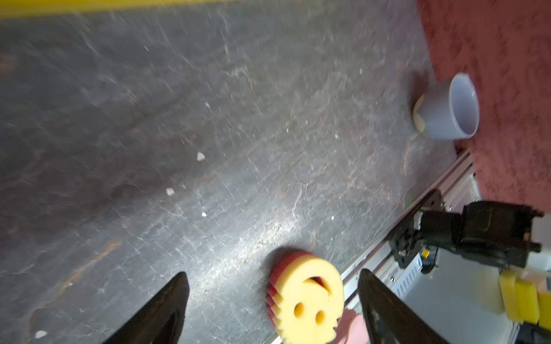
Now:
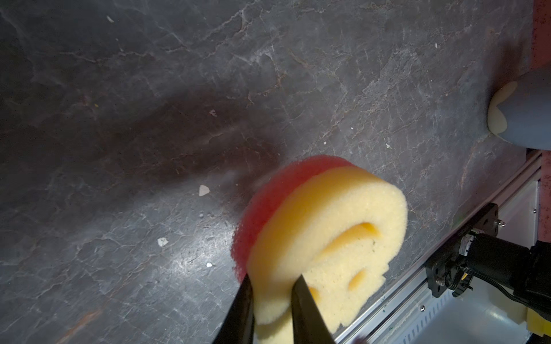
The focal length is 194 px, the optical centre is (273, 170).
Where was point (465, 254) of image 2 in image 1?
[418, 227]
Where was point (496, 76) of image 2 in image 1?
[412, 93]
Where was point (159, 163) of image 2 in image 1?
[171, 134]
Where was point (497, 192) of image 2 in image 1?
[438, 181]
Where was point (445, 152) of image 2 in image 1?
[384, 145]
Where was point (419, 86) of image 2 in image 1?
[354, 96]
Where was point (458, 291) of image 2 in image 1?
[426, 269]
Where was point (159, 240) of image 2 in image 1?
[168, 190]
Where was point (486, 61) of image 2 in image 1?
[402, 83]
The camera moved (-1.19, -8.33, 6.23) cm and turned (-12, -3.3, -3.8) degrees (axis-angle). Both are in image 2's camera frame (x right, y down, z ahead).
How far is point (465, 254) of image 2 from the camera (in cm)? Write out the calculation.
Match in image 1: (418, 227)
Lens distortion: small, but non-square pixels can throw off triangulation
Depth by eye ≈ 31.7 cm
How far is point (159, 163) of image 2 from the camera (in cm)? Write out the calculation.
Match in image 1: (171, 134)
Lens distortion: small
Corrected for the turn = (171, 134) rotated by (12, 3.3, 3.8) degrees = (183, 85)
Parallax in y = 85 − 163 = -78 px
Pixels from centre = 85 − 170 = -85 px
Depth = (focal length × move down − pixels from centre × move ahead) ÷ parallax = (194 × (-8.33) − (-85) × 6.23) ÷ (-78) = (-1616.02 − (-529.55)) ÷ (-78) = -1086.47 ÷ (-78) = 13.9 cm
